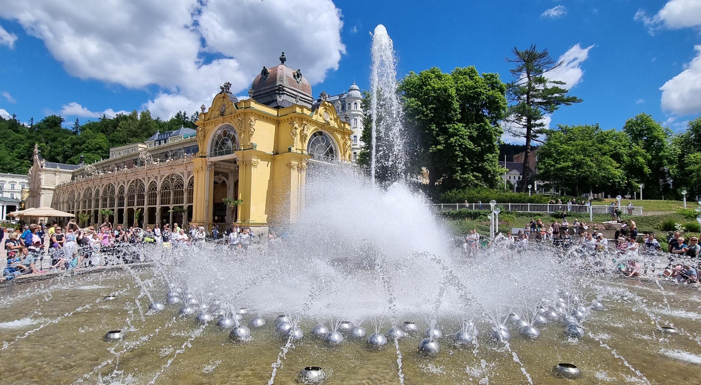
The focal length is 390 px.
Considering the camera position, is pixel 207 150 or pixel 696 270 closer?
pixel 696 270

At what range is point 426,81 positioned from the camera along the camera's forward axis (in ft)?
115

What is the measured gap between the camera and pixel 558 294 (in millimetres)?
10328

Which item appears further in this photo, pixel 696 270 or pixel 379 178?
pixel 379 178

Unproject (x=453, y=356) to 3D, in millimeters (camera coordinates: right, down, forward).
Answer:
(1633, 2609, 6203)

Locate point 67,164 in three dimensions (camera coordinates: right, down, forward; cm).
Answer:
(-5760, -568, 7944)

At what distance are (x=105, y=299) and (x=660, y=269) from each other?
1854cm

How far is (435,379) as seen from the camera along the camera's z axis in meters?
5.36

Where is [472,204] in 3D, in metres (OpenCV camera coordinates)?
(10.11, 0.96, 32.25)

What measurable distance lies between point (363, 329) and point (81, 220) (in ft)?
204

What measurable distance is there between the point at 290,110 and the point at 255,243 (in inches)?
522

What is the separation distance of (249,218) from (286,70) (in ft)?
50.6

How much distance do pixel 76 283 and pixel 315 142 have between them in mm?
25829

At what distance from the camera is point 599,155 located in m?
52.6

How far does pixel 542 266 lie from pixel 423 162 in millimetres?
20924

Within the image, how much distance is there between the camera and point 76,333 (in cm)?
708

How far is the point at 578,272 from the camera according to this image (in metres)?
15.9

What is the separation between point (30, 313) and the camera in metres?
8.55

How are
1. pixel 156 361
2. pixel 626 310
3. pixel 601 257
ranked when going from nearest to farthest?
pixel 156 361
pixel 626 310
pixel 601 257

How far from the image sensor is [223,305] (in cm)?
894

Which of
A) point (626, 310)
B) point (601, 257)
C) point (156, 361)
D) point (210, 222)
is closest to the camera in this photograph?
point (156, 361)

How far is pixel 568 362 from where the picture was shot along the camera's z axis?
19.7 feet

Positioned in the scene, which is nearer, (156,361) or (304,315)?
(156,361)
